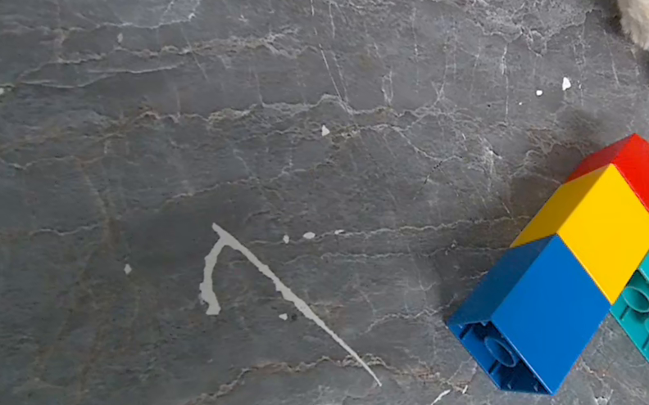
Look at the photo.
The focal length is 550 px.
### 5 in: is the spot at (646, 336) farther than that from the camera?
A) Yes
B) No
A

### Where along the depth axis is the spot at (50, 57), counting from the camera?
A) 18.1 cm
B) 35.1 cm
A

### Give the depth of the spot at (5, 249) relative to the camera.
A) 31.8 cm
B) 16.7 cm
B

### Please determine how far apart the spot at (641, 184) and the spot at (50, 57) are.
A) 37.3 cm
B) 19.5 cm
B

